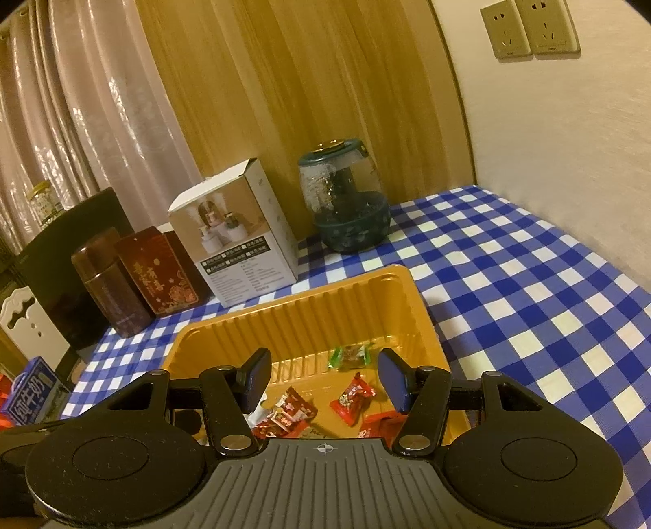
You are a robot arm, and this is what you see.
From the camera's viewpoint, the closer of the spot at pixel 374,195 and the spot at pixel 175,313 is the spot at pixel 374,195.
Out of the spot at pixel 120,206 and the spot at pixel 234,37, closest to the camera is the spot at pixel 234,37.
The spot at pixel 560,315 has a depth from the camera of 24.2cm.
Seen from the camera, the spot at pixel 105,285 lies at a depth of 44.9cm.
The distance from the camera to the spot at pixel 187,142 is 46.1cm.
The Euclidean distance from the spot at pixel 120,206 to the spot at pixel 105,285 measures 51.8cm.
